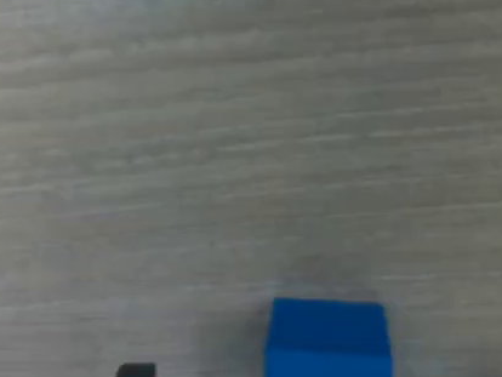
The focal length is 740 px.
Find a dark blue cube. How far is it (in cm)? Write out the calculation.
Position in the image: (327, 358)
Edge pixels: (266, 355), (391, 355)
Apparent size = 391 − 266 = 125 px
Actual size ≈ 2.5 cm
Distance = focal length × actual size / apparent size = 740 × 2.5 / 125 = 14.8 cm
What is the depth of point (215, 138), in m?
0.171
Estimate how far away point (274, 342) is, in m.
0.152
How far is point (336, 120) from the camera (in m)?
0.166
